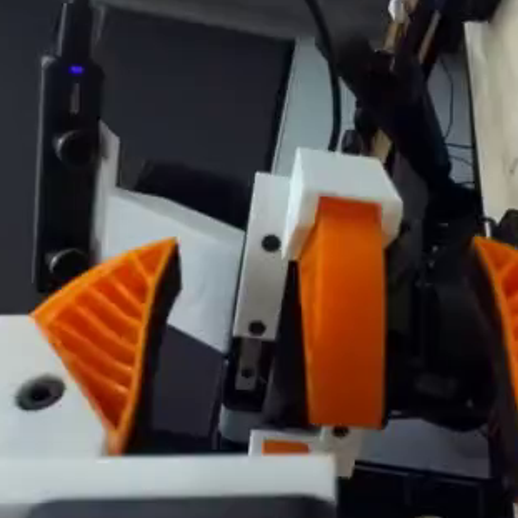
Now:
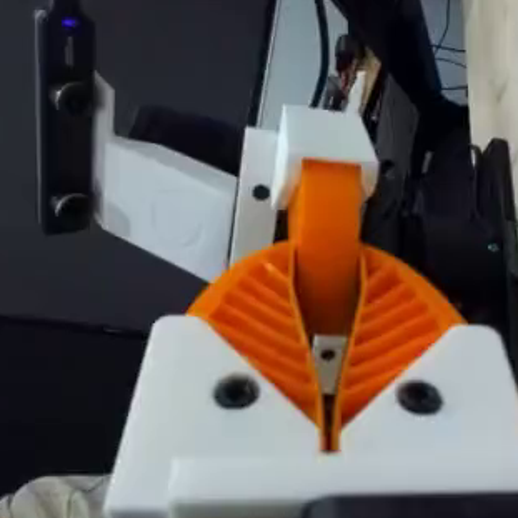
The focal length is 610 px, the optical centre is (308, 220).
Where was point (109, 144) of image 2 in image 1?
[110, 195]
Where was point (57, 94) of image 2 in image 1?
[59, 142]
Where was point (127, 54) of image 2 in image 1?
[140, 147]
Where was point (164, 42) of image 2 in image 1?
[176, 136]
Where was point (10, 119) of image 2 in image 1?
[22, 207]
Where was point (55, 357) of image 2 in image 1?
hidden
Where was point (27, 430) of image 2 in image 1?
out of view
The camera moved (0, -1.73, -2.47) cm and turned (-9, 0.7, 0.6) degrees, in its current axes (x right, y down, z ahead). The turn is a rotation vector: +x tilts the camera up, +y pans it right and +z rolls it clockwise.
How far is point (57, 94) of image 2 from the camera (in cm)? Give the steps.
In image 1: (59, 142)
Lens distortion: small
Without the rotation = (59, 142) rotated by (9, -0.7, -0.6) degrees = (40, 44)
Shift in y = 44 - 94 = -50 px
Pixels from centre = 44 - 220 = -176 px
Depth = (focal length × move down - pixels from centre × move ahead) / shift = (610 × (-1.73) - (-176) × (-2.47)) / (-50) = (-1055.3 - 434.72) / (-50) = -1490.02 / (-50) = 29.8 cm
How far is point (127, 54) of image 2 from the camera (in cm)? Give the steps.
In image 1: (140, 147)
Lens distortion: small
Without the rotation = (140, 147) rotated by (9, -0.7, -0.6) degrees = (125, 49)
Shift in y = 49 - 54 = -5 px, too small to triangulate
Estimated depth ≈ 285.0 cm
